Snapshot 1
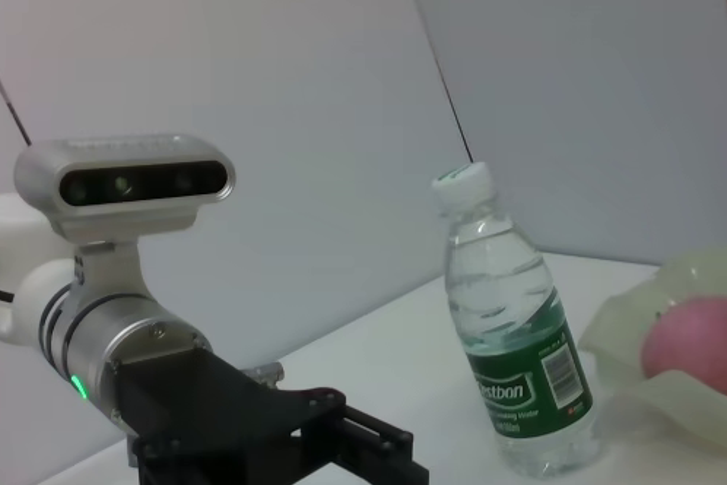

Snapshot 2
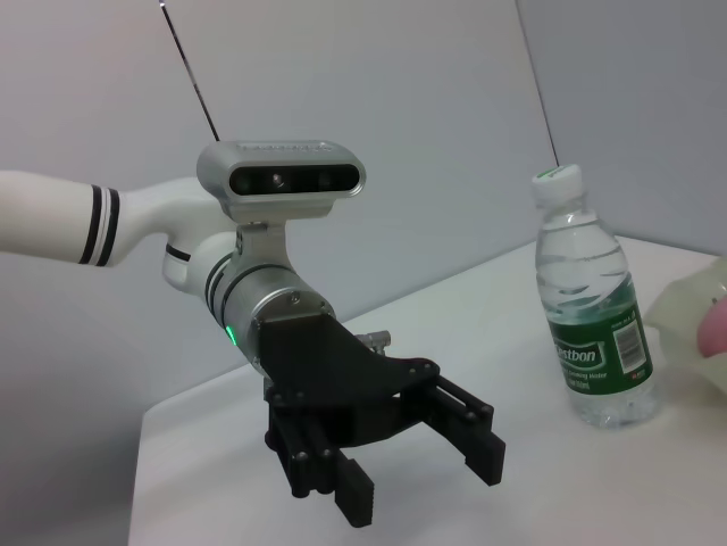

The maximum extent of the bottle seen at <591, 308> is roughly 17.9 centimeters.
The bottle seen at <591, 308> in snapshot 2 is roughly 5.7 centimeters across.
